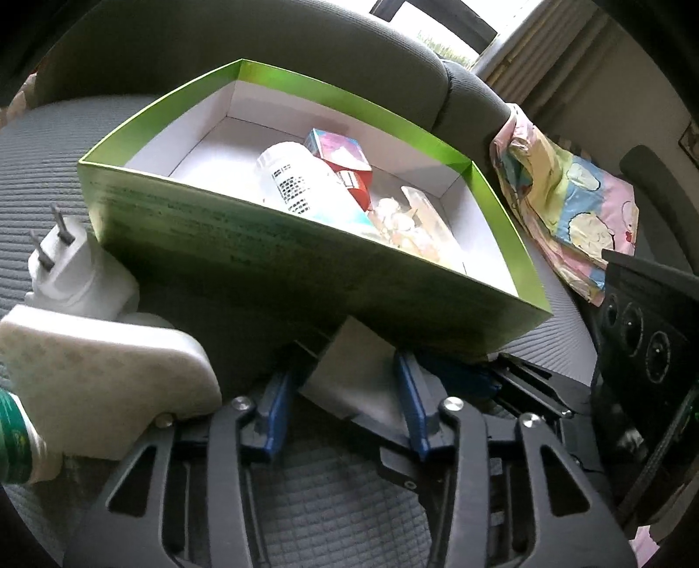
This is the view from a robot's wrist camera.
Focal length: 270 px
Prompt: Where in the image can you see the pastel cartoon-print cloth?
Response: x=572, y=205

Prompt: Point x=317, y=300 — depth (cm)? Tell me briefly.
Response: That's 12.7cm.

Prompt: Is it the case that point x=445, y=334 lies farther from the camera than point x=248, y=80? Yes or no?
Response: No

